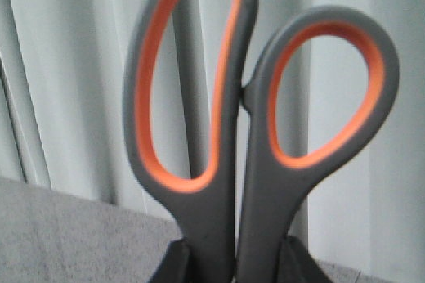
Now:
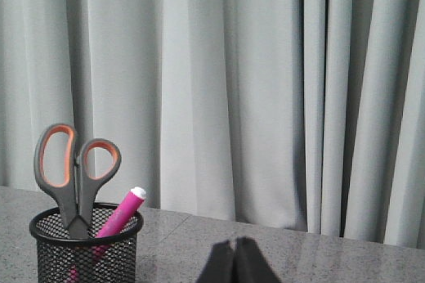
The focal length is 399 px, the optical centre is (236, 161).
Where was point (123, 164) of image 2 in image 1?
hidden
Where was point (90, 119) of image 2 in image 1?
[206, 122]
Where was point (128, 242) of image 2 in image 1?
out of view
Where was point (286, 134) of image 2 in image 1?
out of view
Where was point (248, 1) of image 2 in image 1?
out of view
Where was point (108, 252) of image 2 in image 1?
out of view
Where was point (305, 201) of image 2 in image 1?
out of view
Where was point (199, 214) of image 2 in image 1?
[373, 275]
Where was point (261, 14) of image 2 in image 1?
out of view
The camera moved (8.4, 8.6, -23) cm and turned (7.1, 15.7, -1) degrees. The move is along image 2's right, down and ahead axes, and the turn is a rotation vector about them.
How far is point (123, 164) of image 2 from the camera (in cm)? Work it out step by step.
In image 1: hidden, so can't triangulate
Estimated depth ≈ 68.4 cm
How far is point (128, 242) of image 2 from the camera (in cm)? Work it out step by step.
In image 1: out of view, so can't triangulate
Estimated depth ≈ 33.1 cm
